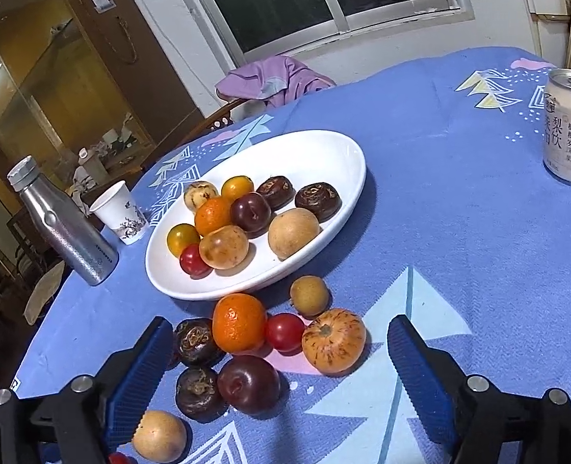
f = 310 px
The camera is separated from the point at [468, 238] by 21.1 cm.
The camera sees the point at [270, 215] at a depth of 30.6 cm.
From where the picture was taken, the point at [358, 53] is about 116.6 cm away.
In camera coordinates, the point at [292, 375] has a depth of 19.6 cm.
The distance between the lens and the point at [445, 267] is 20.4 cm.
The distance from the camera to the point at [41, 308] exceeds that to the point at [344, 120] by 88.2 cm.
